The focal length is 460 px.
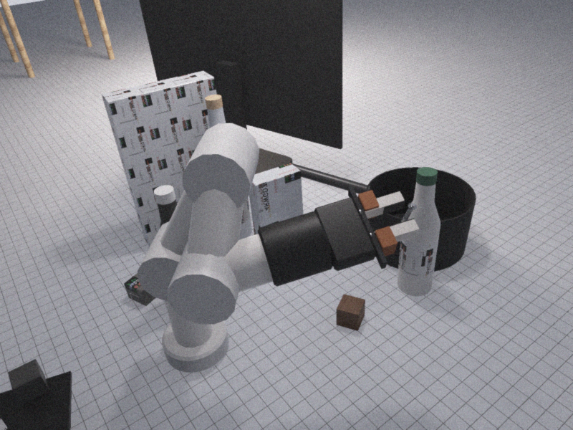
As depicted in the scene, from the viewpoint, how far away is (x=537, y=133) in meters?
1.302

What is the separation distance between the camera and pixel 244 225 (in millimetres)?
968

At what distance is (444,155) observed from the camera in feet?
4.049

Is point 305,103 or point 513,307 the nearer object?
point 513,307

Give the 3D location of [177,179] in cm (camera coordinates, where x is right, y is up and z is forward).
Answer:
(-21.9, 7.1, 92.7)

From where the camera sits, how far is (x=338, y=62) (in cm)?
92.7

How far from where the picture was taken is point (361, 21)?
264.4 centimetres

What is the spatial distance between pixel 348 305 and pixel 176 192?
1.383ft

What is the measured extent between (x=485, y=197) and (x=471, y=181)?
0.241ft

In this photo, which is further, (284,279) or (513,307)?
(513,307)

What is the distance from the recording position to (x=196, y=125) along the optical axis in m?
0.895

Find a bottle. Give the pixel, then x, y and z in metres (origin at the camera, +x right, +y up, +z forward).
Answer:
(425, 241), at (0.223, -0.042, 0.742)

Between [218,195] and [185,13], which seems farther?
[185,13]

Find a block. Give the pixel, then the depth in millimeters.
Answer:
(350, 312), 739 millimeters

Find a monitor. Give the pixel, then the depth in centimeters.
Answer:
(258, 61), 105.5 centimeters

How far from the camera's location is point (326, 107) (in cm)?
99.9

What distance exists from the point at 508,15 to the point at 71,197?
2.435 m

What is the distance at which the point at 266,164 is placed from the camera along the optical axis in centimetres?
123.9

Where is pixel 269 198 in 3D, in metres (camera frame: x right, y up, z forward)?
(-0.031, 0.029, 0.840)

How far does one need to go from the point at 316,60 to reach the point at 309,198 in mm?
315
